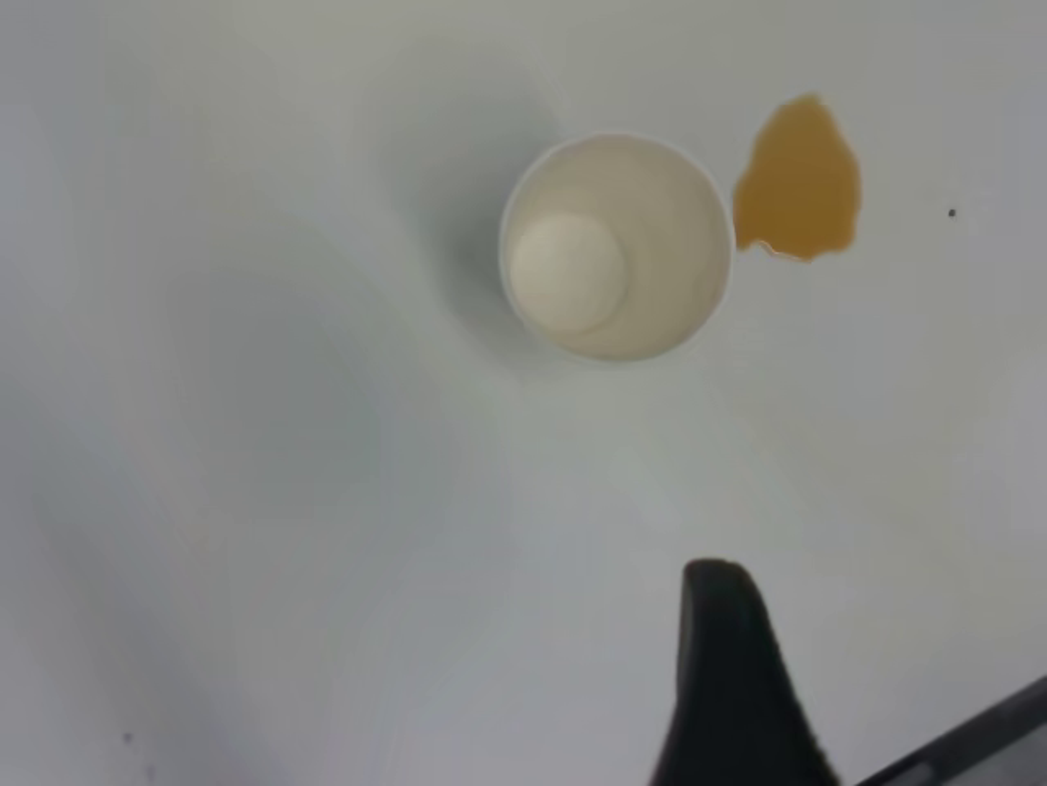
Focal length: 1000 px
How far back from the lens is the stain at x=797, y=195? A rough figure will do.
In this image, the depth of the stain at x=797, y=195 is roughly 513 mm.

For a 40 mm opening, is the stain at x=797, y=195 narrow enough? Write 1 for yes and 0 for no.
0

